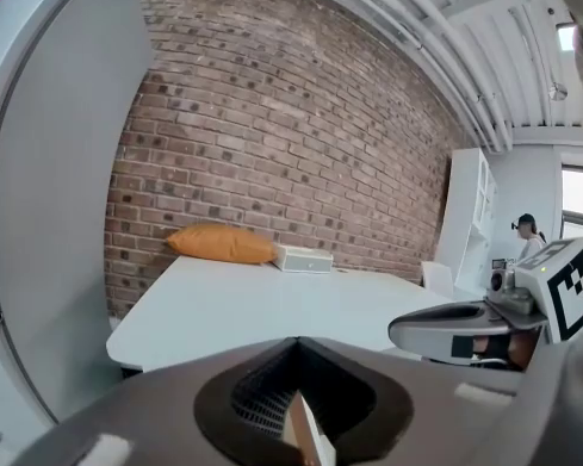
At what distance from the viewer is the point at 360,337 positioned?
31.4 centimetres

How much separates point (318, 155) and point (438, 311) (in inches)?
33.95

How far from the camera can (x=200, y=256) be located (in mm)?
581

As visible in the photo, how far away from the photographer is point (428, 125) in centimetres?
116.9

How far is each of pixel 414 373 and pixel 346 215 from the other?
0.962 metres

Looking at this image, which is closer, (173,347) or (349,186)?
(173,347)

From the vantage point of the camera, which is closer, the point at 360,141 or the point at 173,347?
the point at 173,347

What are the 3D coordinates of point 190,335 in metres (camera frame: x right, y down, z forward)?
(-0.154, 0.150, 0.225)

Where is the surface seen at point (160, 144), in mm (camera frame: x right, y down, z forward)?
(-518, -359, 599)

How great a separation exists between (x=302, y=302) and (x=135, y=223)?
0.711m

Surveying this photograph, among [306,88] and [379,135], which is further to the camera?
[379,135]

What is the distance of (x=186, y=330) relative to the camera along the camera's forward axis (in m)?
0.232

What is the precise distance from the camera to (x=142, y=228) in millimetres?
614

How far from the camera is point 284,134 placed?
778mm

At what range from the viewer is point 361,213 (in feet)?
3.283

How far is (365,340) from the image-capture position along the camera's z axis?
30.8 cm

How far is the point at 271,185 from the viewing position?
79.1cm

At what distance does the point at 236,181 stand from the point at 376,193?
0.794 metres

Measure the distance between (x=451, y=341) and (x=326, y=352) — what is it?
10.4cm

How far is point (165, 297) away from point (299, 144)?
0.797 m

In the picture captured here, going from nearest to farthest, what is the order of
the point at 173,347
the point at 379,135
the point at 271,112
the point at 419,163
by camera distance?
the point at 173,347 → the point at 271,112 → the point at 379,135 → the point at 419,163

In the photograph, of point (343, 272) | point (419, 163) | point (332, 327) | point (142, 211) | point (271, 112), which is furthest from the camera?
point (419, 163)

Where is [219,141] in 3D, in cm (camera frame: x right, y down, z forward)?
(-29.3, -38.1, 68.5)
